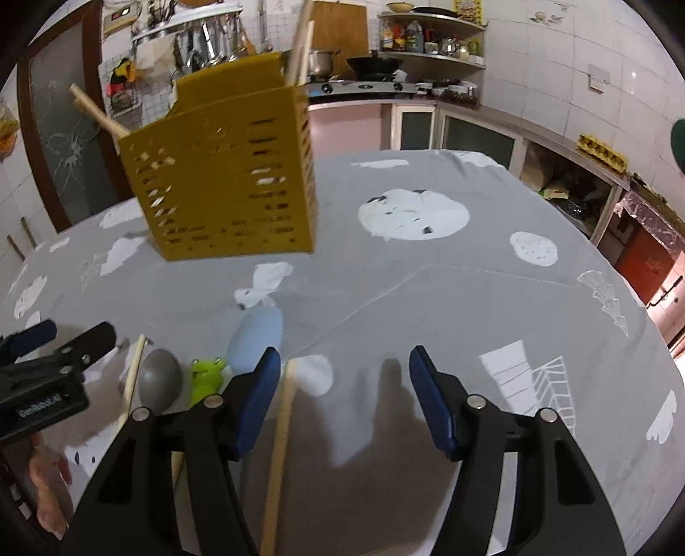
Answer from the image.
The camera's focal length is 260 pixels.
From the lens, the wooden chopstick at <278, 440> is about 0.111 m away.
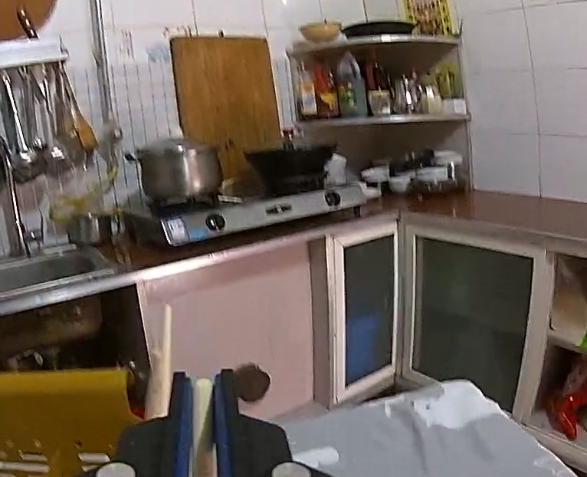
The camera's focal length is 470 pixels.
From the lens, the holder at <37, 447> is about 0.246 m away.
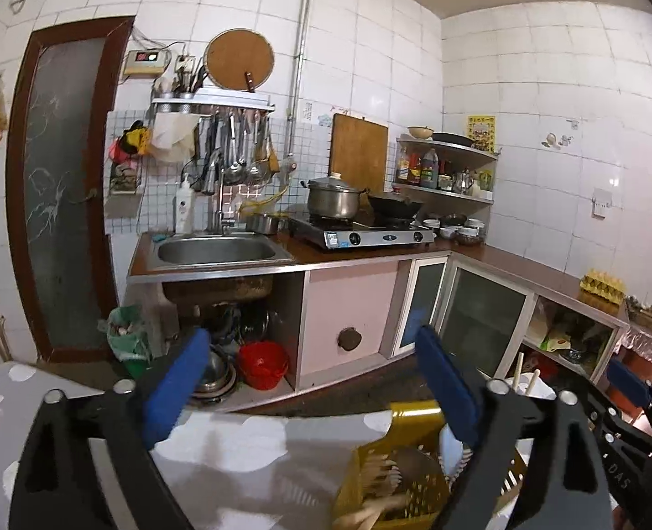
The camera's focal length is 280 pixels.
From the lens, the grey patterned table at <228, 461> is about 0.260 m away.
